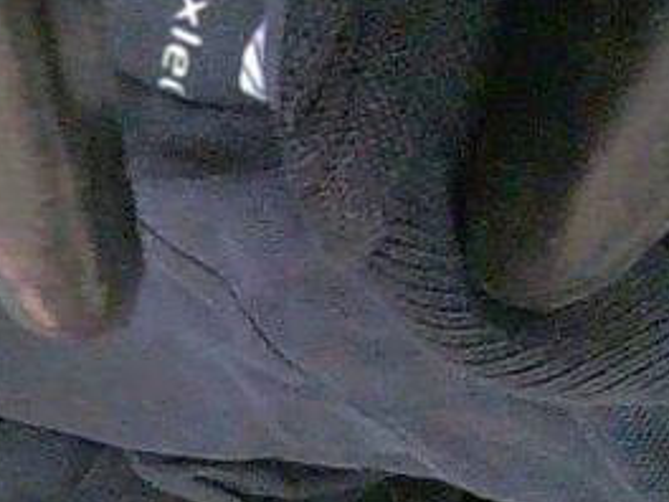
* **range to the spot at pixel column 127, row 280 (centimeters):** 9.8
* **the spot at pixel column 127, row 280 to the spot at pixel column 520, row 171 straight line (centimeters):** 3.9
* **the spot at pixel column 518, row 74 depth (from camera) (centimeters):** 9.1
